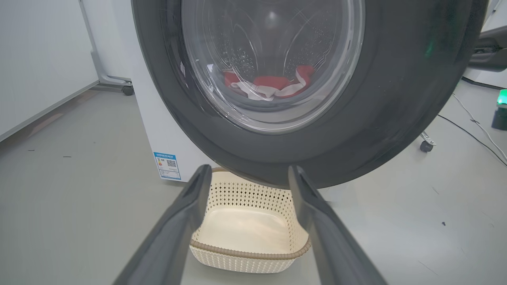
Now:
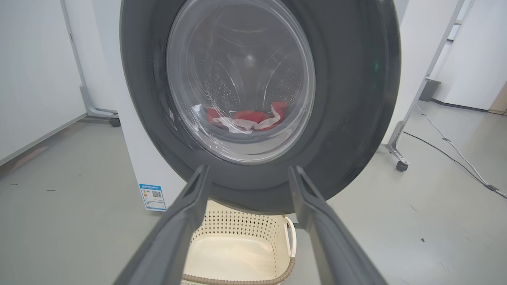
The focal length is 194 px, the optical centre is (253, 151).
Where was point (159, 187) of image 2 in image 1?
[174, 156]
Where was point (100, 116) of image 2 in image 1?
[113, 83]
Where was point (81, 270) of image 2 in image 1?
[99, 234]
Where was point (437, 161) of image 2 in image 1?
[464, 144]
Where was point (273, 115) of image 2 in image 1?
[297, 81]
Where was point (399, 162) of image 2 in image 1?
[424, 142]
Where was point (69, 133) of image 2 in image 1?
[83, 100]
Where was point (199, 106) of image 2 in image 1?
[215, 66]
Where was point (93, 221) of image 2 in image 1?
[109, 187]
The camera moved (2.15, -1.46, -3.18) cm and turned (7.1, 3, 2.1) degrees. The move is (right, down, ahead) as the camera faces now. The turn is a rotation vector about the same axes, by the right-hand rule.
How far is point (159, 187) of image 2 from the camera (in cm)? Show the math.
In image 1: (174, 156)
Lens distortion: small
With the camera's turn undone = (174, 156) rotated by (-7.1, -3, -2.1) degrees = (162, 184)
Shift in x = 162 − 159 = 3 px, too small to triangulate
Estimated depth ≈ 57.1 cm
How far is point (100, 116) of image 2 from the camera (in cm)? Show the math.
In image 1: (113, 83)
Lens distortion: small
With the camera's turn undone = (113, 83) rotated by (-7.1, -3, -2.1) degrees = (100, 112)
Shift in y = 112 − 116 = -4 px, too small to triangulate
Estimated depth ≈ 110.7 cm
